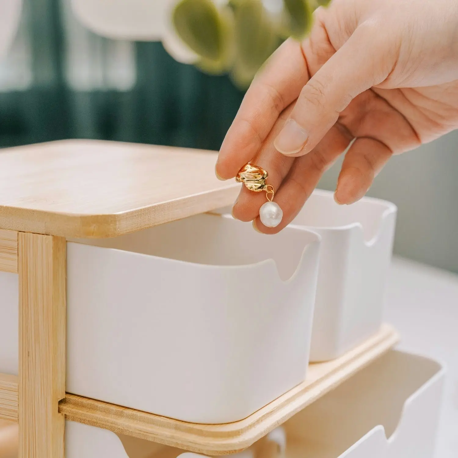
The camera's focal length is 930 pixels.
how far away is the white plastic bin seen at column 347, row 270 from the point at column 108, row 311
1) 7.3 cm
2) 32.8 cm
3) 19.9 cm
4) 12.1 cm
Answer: 4)
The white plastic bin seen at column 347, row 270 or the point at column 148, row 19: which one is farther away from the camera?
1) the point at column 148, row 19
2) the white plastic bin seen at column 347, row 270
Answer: 2)
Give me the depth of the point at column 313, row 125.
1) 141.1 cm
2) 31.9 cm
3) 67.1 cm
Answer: 2)
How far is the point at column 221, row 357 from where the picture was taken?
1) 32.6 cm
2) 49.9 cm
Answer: 1)
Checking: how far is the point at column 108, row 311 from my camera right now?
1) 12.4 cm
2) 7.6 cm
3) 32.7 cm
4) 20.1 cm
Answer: 3)
